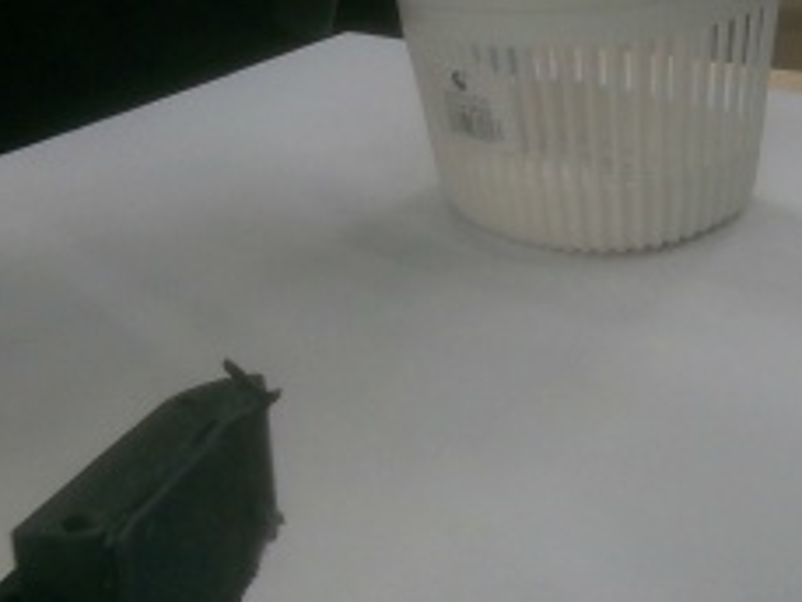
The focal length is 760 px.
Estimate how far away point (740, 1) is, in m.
0.25
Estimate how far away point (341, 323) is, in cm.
28.1
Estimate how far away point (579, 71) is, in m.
0.26
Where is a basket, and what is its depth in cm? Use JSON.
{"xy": [600, 103], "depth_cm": 26.4}
